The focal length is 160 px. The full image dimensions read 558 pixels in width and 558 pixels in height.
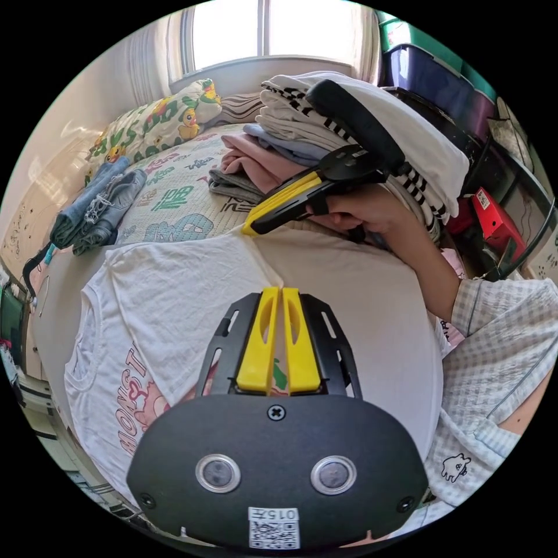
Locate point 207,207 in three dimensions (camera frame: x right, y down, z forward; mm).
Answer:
(-163, -173, 321)

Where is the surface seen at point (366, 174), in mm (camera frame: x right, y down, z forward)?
(83, -106, 124)

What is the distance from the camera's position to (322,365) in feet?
0.222

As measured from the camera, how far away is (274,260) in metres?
0.245

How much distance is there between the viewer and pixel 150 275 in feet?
0.766

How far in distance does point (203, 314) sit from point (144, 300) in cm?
12.3

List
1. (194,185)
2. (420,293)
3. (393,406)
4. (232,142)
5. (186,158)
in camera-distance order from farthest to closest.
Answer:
1. (186,158)
2. (194,185)
3. (232,142)
4. (420,293)
5. (393,406)

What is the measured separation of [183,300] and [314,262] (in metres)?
0.203

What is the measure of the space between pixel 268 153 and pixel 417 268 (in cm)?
35.3

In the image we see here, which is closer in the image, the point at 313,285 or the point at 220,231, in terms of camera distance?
the point at 313,285

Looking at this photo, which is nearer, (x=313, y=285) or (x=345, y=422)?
(x=345, y=422)

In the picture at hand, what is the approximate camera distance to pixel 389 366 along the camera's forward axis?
169mm

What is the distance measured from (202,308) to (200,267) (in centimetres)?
6.9

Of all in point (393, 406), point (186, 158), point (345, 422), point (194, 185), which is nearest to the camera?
point (345, 422)

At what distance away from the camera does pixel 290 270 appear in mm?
235

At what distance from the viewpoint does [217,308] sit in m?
0.205

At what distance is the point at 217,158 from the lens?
44.9 centimetres

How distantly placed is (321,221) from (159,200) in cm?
45.0

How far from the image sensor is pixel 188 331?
7.49 inches

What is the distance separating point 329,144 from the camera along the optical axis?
0.215 m

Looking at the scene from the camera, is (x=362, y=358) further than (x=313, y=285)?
No

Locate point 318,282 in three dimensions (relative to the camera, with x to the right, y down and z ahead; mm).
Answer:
(53, -3, 225)

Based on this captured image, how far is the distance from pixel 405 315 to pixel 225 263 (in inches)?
11.19
